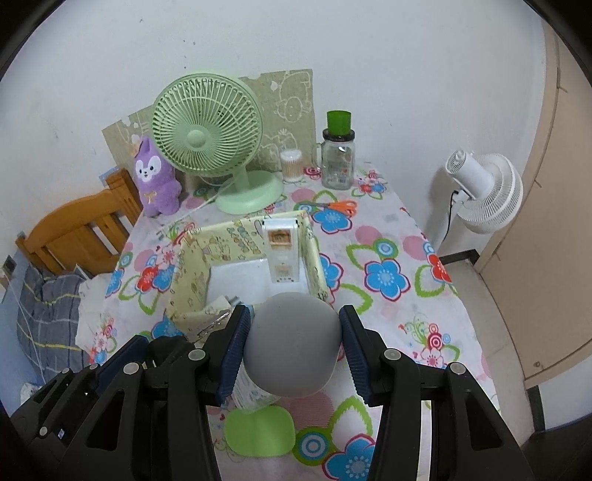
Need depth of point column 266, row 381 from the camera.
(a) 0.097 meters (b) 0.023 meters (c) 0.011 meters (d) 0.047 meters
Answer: a
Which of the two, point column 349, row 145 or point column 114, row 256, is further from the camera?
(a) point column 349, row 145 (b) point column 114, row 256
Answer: b
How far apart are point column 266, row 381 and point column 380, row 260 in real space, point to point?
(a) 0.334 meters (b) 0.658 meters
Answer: a
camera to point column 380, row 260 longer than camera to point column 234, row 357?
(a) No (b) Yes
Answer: b
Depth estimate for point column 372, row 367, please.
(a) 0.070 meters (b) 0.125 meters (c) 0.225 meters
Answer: a
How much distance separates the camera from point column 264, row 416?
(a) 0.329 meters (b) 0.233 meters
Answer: b
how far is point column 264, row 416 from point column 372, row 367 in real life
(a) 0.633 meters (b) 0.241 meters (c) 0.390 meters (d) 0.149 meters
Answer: b
